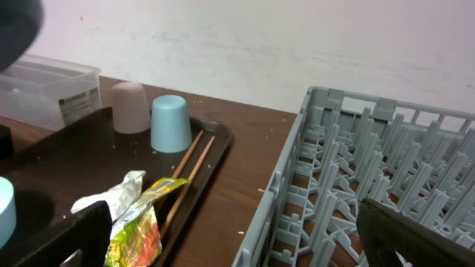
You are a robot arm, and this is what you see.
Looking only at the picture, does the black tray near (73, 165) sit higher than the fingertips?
yes
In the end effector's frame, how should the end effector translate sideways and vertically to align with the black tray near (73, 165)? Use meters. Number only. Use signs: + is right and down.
[-0.26, 0.13]
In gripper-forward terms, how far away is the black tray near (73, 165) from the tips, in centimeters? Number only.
25
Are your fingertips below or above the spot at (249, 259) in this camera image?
above
